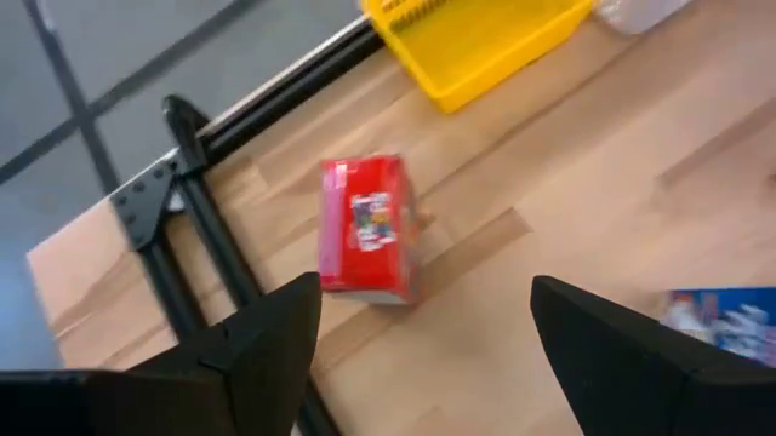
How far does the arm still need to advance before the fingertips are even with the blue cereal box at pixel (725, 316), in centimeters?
That'd be 7.4 cm.

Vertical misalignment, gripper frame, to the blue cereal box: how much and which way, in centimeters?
5.8 cm down relative to the gripper axis.

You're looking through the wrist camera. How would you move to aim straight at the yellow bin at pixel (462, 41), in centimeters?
Move 5.0 cm right and 8.6 cm up to align with the yellow bin.

